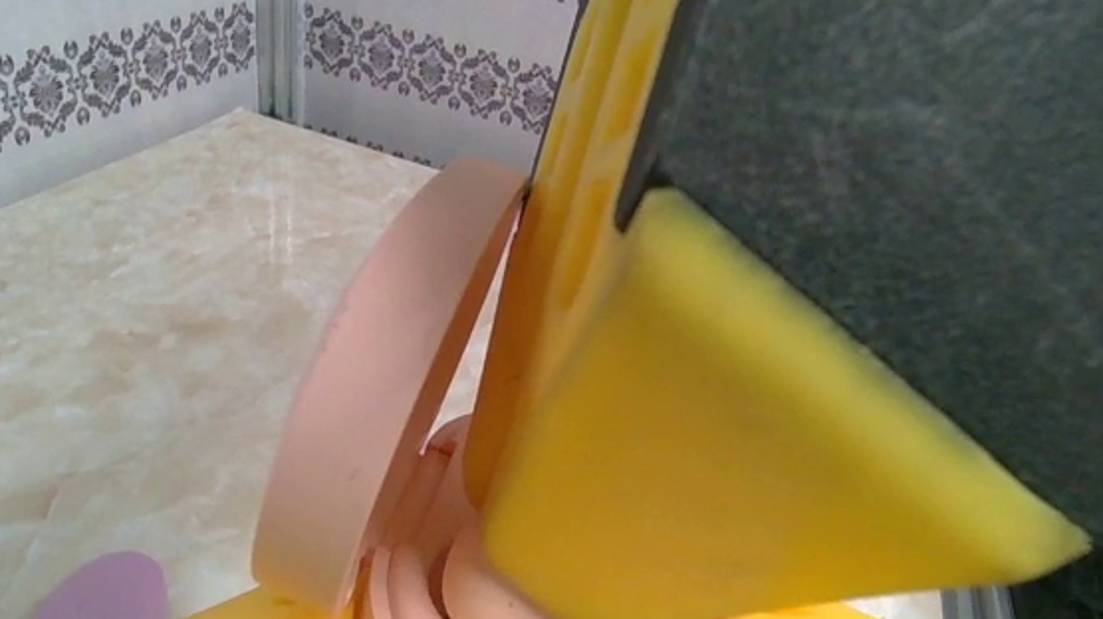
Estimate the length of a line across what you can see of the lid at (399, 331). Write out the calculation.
True size ≈ 4.7 cm
Edge pixels: (283, 592), (476, 159)
Size in the image = √((476 − 283)² + (592 − 159)²) = 474 px
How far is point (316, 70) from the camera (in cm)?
86.8
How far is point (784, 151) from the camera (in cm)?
4.2
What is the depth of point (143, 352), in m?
0.489
